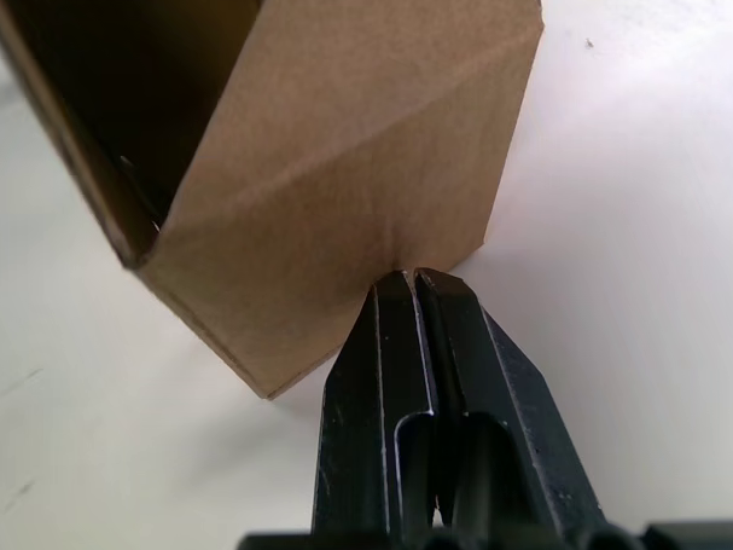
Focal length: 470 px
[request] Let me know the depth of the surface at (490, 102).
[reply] ~76 millimetres.
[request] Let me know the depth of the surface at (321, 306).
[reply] ~87 millimetres.
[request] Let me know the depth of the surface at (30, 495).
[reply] ~94 millimetres.
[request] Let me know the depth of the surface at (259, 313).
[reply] ~77 millimetres.
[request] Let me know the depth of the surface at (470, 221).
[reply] ~104 millimetres.
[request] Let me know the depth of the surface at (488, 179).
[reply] ~95 millimetres.
